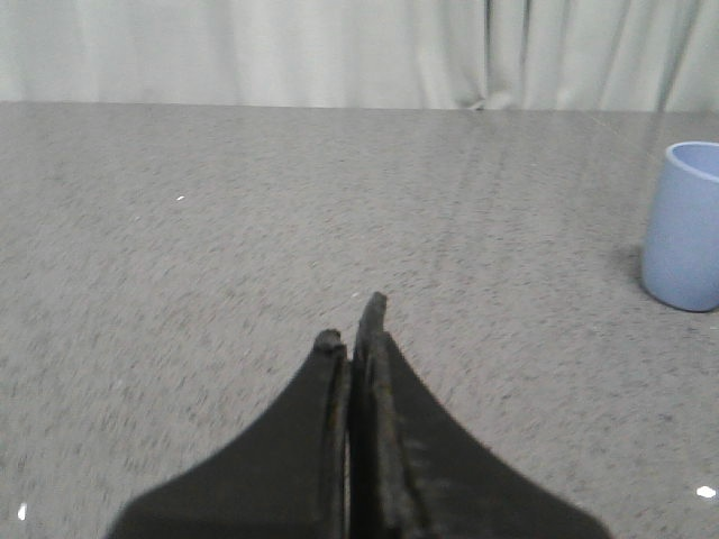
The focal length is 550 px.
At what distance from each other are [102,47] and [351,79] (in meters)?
0.314

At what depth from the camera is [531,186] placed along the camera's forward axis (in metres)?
0.578

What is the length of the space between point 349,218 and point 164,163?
0.221 metres

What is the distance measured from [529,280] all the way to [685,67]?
58.3 centimetres

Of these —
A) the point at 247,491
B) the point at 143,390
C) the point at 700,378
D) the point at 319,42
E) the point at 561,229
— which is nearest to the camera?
the point at 247,491

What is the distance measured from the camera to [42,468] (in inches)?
10.41

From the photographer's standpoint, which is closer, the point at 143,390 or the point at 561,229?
the point at 143,390

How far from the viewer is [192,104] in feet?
2.448

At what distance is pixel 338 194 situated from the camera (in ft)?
1.765

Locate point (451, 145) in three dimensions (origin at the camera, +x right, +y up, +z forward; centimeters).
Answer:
(11.0, 12.0, 66.8)

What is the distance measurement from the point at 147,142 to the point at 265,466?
62.2 cm

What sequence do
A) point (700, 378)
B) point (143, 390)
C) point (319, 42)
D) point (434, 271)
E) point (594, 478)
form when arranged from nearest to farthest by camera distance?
point (594, 478) → point (143, 390) → point (700, 378) → point (434, 271) → point (319, 42)

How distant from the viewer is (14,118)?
2.189 ft

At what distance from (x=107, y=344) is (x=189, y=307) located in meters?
0.056

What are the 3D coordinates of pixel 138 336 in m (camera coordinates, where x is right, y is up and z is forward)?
(-0.139, -0.058, 0.348)

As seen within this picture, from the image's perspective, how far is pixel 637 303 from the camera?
40.4 centimetres

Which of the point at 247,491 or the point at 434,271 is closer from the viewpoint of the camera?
the point at 247,491

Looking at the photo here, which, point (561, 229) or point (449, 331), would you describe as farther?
point (561, 229)

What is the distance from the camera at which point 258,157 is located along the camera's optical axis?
0.607 m

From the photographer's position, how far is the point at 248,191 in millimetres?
533

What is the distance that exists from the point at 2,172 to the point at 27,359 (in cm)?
29.8

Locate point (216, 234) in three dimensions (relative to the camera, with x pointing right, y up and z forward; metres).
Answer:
(-0.121, 0.009, 0.461)

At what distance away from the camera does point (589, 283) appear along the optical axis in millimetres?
425
